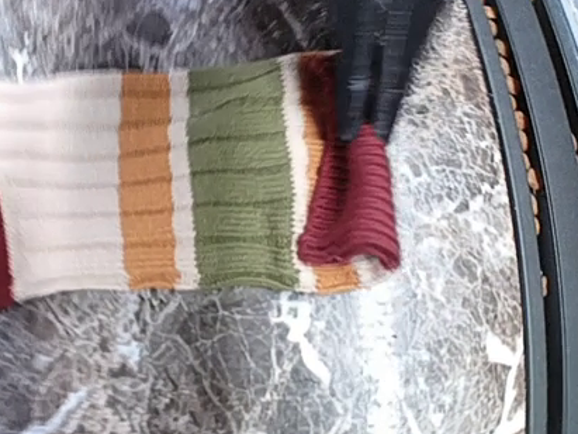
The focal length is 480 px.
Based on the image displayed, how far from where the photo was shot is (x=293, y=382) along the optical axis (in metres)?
0.147

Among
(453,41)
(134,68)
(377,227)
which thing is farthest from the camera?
(453,41)

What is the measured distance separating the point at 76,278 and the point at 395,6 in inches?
4.86

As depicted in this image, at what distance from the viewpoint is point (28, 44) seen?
0.511ft

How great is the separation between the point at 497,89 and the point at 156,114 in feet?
0.432

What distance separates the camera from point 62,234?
14.4 centimetres

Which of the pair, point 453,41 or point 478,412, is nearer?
point 478,412

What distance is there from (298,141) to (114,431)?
0.361 feet

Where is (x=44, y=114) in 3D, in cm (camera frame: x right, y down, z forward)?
(-8.5, -3.7, 15.1)

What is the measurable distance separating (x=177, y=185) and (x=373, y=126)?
0.208ft

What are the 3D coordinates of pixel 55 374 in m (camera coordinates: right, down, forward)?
(-0.074, 0.050, 0.136)

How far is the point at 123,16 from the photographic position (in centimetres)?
16.3

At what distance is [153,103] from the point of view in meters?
0.155

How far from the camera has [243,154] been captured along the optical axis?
15.2cm

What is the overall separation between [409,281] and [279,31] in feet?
0.327

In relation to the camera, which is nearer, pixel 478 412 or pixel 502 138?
pixel 478 412

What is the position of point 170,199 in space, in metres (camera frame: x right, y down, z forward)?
(-0.037, -0.006, 0.149)

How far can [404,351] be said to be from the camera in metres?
0.154

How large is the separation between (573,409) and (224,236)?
15.0 cm

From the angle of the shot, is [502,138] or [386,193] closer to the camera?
[386,193]

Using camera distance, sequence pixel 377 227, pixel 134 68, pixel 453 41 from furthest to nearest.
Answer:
1. pixel 453 41
2. pixel 134 68
3. pixel 377 227

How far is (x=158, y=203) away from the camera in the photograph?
0.148 m

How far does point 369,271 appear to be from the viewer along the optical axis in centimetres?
14.7
